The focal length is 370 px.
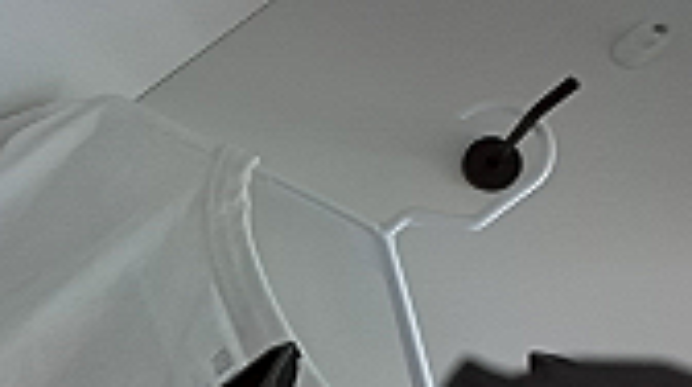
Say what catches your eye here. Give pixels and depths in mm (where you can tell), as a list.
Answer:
- white garment (100, 224)
- black peg (488, 162): 308 mm

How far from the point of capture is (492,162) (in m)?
0.31

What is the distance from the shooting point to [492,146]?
0.31 m
